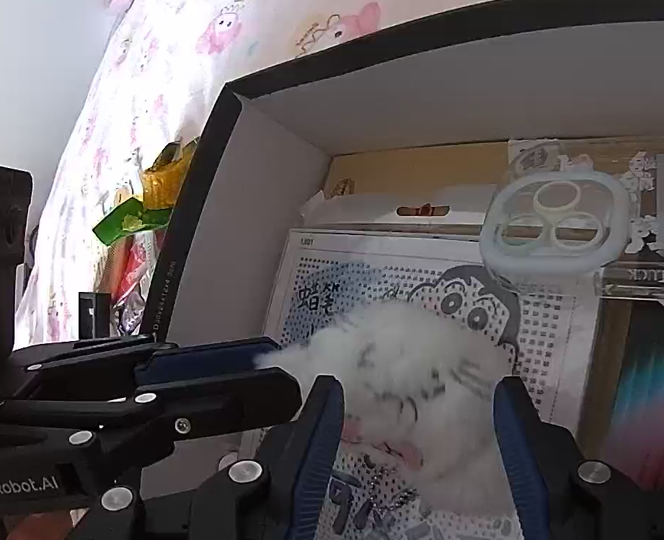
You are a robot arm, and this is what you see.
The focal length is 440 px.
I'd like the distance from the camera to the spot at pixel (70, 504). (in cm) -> Looks like 8.4 centimetres.
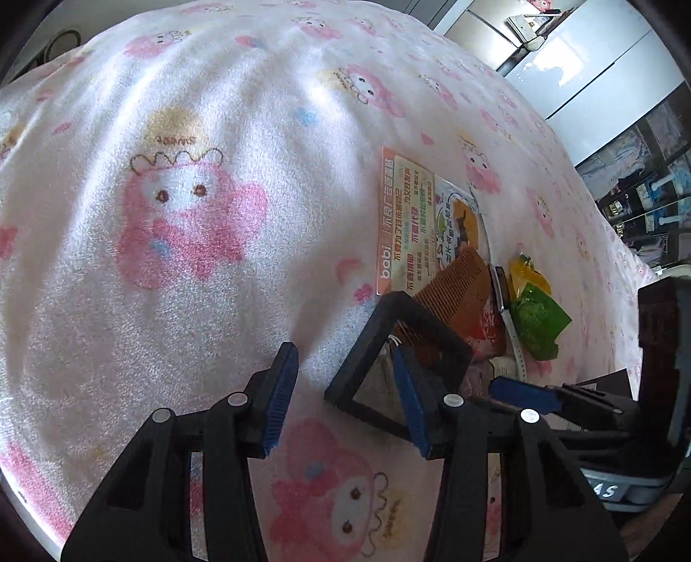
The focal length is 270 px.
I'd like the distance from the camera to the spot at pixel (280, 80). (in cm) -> Looks like 15.3 centimetres.
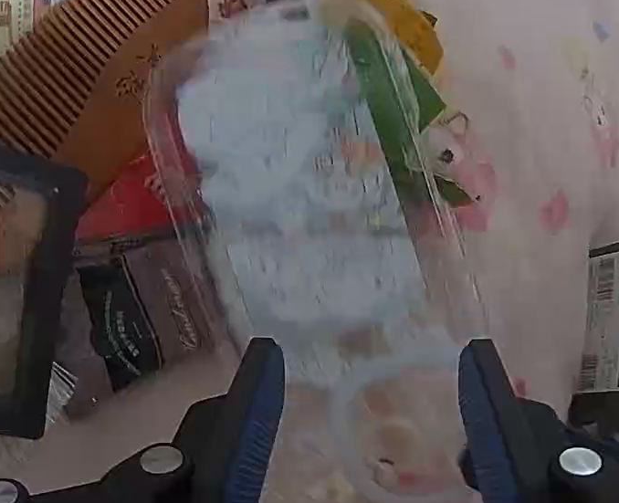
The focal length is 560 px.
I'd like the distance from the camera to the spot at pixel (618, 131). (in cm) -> Looks like 38.4 centimetres.
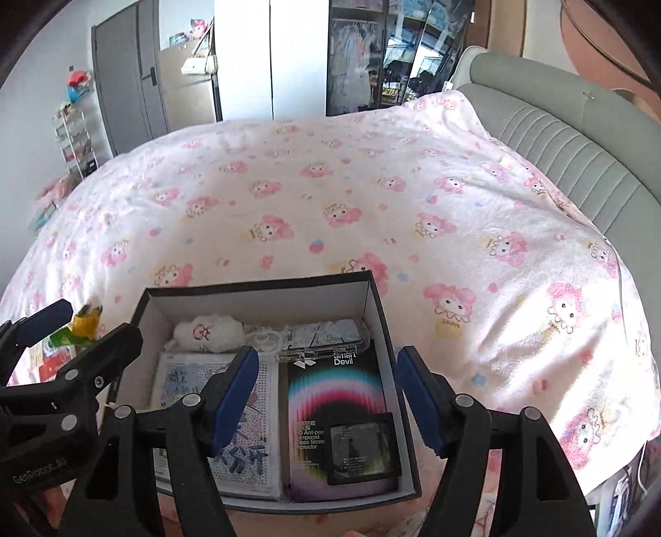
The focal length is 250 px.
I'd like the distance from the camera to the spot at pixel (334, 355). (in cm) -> Looks like 28.0 centimetres.
